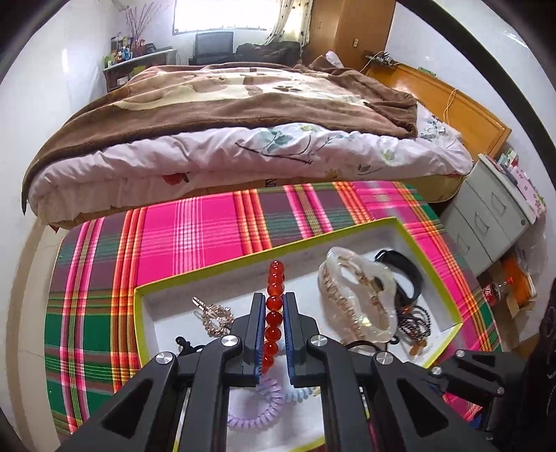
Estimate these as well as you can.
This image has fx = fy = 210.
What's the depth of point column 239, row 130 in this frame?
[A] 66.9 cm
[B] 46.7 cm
[B] 46.7 cm

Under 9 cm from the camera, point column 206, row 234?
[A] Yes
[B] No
[B] No

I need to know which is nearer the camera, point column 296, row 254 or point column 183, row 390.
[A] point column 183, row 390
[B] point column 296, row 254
[A] point column 183, row 390

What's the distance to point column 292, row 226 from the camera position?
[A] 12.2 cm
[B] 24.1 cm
[B] 24.1 cm

